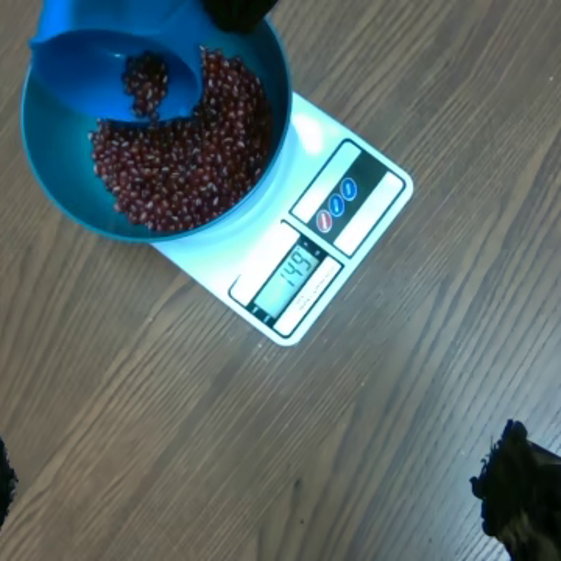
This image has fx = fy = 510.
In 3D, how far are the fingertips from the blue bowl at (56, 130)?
The fingertips are 30.2 centimetres from the blue bowl.
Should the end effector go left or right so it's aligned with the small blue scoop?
Left, judging by the image.
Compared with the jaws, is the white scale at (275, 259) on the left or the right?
Right for the white scale.
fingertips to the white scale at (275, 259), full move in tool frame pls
It's 1.2 centimetres to the right, 7.4 centimetres down and 26.4 centimetres forward.
